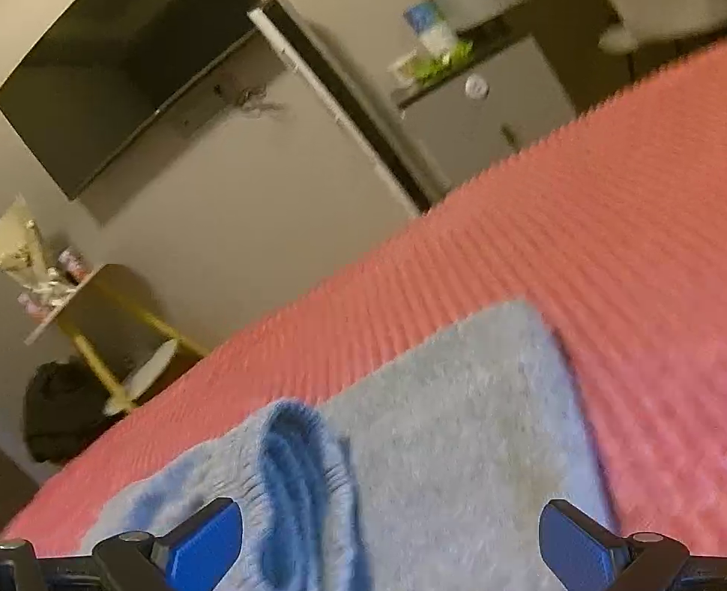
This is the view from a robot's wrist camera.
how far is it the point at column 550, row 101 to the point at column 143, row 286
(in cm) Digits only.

161.1

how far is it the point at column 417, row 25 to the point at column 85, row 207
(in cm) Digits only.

137.1

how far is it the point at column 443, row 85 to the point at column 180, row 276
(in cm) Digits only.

124.0

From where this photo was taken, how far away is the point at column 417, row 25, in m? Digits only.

1.587

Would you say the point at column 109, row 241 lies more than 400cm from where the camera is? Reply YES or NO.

NO.

